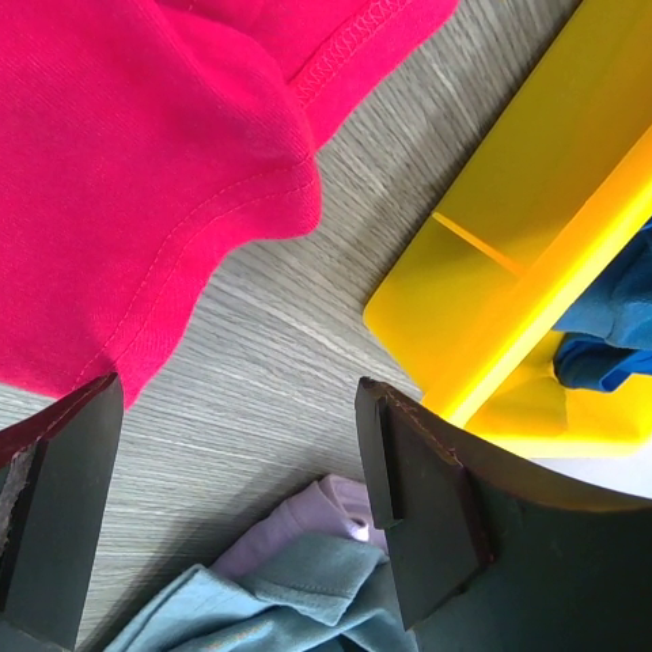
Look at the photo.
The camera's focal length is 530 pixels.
quick check: the yellow bin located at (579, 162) left or right of the tool tip
a) left b) right
b) right
Measure the gap from the fingertips to the pink-red cloth located at (41, 170).
a) 0.075 m b) 0.147 m c) 0.039 m
a) 0.075 m
How far ahead of the fingertips, in the direction they point, is the yellow bin?
a) 0.153 m b) 0.268 m c) 0.050 m d) 0.087 m
c) 0.050 m
